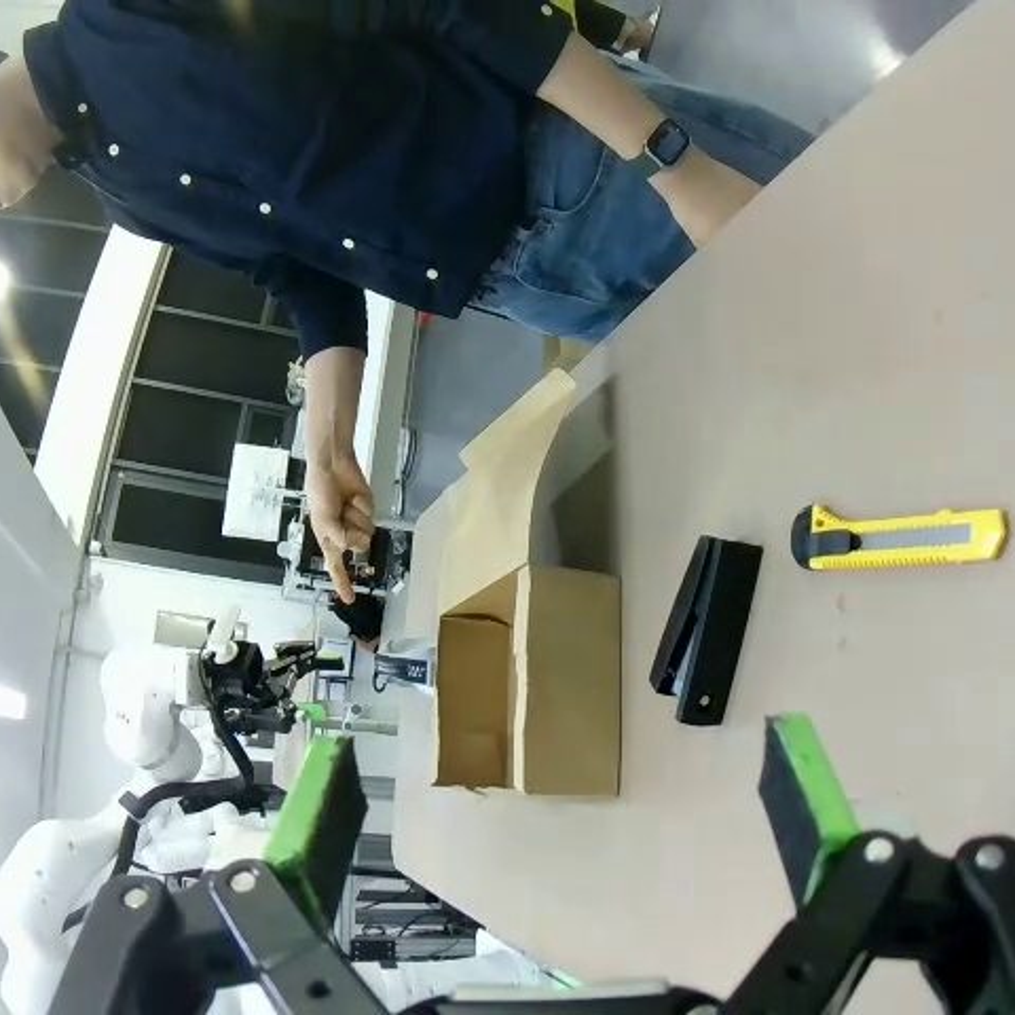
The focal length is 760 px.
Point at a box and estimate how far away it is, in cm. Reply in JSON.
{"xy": [527, 656], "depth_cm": 58.1}
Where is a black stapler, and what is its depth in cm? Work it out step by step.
Pixel: (709, 614)
Edges: (680, 722), (726, 540)
Span in the image = √((726 - 680)² + (722 - 540)²) = 188 px
Physical span ≈ 12.0 cm
Distance = focal length · physical span / span in the image = 760 · 12.0 / 188 = 48.5 cm
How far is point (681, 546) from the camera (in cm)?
55.7
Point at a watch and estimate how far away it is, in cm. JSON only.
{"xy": [667, 146], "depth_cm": 64.2}
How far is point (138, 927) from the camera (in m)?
0.085
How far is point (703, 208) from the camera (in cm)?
66.4
